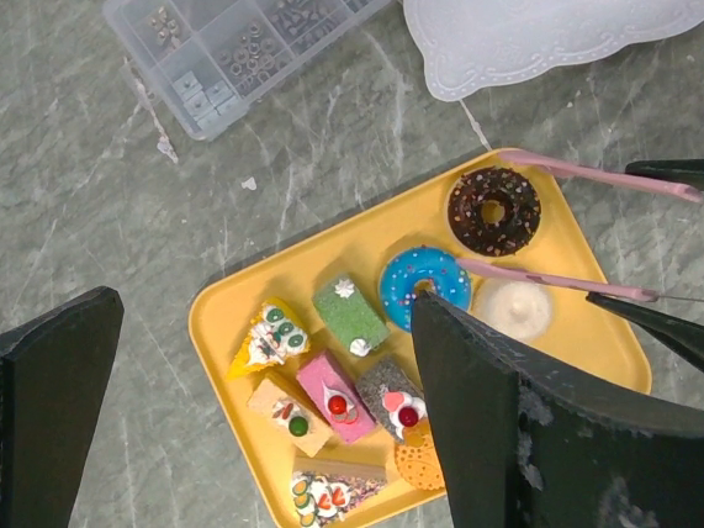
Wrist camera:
> With 12 o'clock as straight ahead, which is closer to the direction of the chocolate donut at (493, 211) for a viewer in front of the camera looking back at it: 9 o'clock or 3 o'clock?
9 o'clock.
> Judging by the camera image, is 'the gripper is not to the right of the chocolate donut at (493, 211)' true or false?
True.
